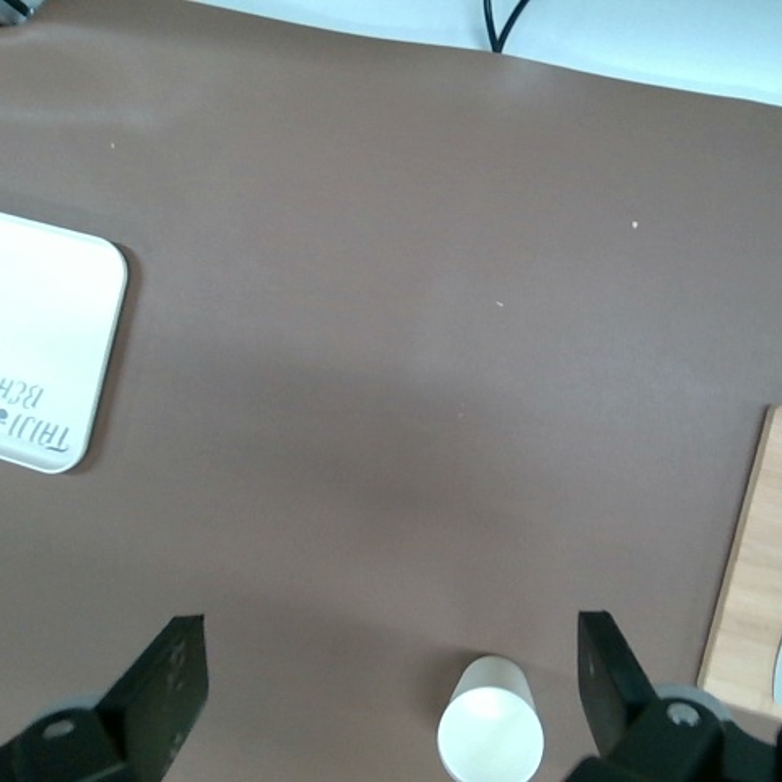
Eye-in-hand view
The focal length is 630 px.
What planar nudge makes the fingers point straight at the cup at (x=489, y=732), in millimetres? Use signs: + is right and up. (54, -224)
